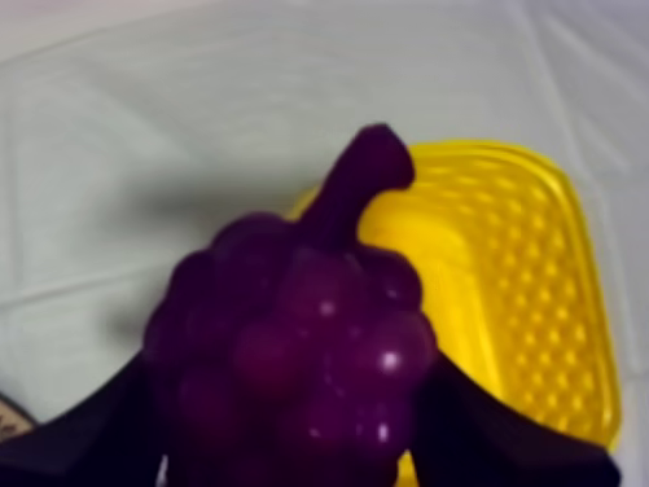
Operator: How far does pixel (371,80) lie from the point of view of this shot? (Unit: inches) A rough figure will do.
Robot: Depth: 14 in.
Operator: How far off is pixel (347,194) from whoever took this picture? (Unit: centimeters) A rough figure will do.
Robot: Maybe 10 cm.
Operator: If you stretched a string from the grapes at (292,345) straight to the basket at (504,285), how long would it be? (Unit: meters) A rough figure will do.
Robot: Around 0.27 m, point to point.
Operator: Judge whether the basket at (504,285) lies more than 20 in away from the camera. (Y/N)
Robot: N
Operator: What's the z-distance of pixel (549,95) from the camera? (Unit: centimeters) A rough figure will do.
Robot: I'd estimate 38 cm.
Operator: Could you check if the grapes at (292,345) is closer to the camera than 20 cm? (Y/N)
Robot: Y
